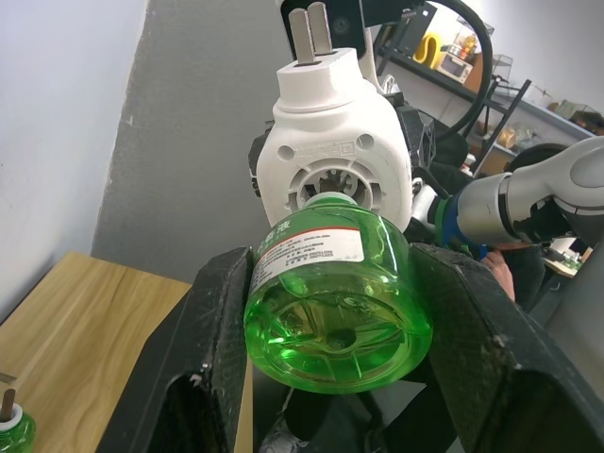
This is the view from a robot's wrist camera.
Input: More than 2 centimeters wide: is that true of the bottle at (336,323)? Yes or no?
Output: yes
